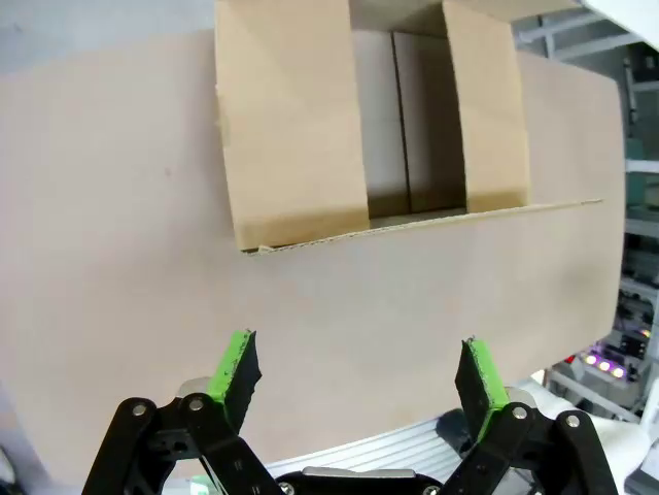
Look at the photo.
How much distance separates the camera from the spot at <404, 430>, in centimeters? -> 73.9
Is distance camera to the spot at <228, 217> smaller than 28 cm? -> no
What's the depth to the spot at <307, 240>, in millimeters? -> 348
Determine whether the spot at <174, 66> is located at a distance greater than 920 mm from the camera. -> no
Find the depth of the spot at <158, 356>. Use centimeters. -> 42.8
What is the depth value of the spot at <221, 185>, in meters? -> 0.417
